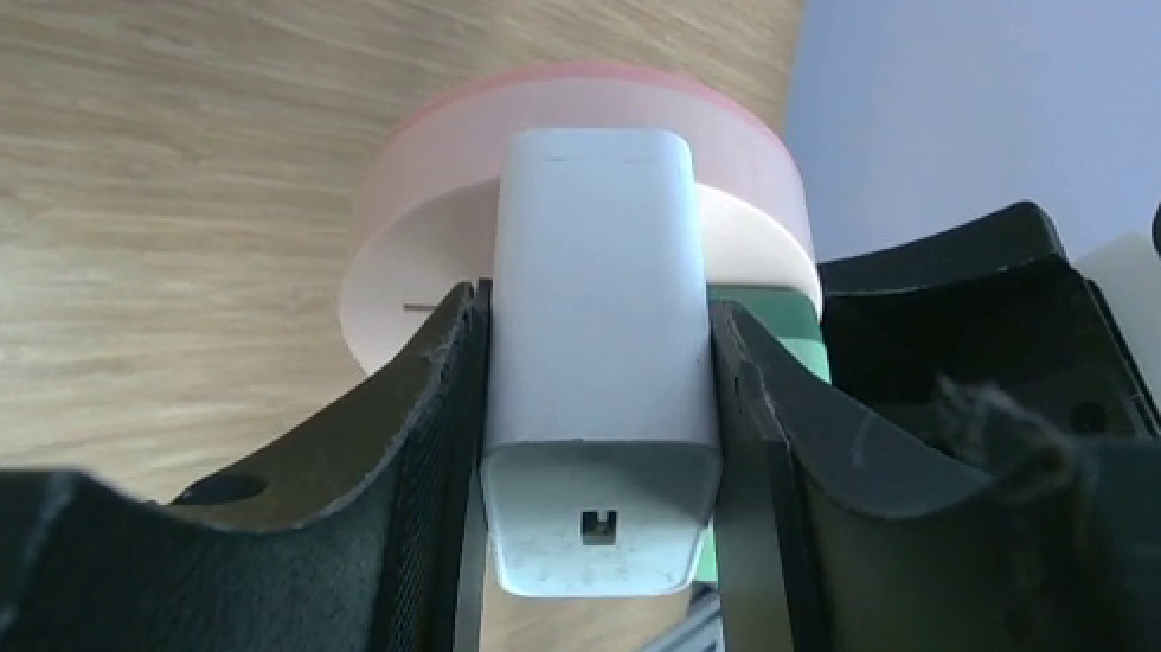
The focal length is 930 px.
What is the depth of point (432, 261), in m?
0.170
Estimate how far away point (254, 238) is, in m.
0.322
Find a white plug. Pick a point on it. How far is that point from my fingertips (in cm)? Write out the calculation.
Where the fingertips would meet: at (602, 321), depth ≈ 14.9 cm
White plug: at (603, 449), depth ≈ 11.3 cm
Ahead = object depth − fingertip depth = 11.3 − 14.9 = -3.6 cm
Right of the fingertips ≈ 0.1 cm
Down from the fingertips ≈ 1.1 cm
Distance = √(ahead² + right² + down²) = √((-3.6)² + 0.1² + 1.1²) = 3.8 cm
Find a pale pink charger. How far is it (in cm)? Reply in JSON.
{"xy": [427, 202], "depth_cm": 16.1}
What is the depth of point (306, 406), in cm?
35.5
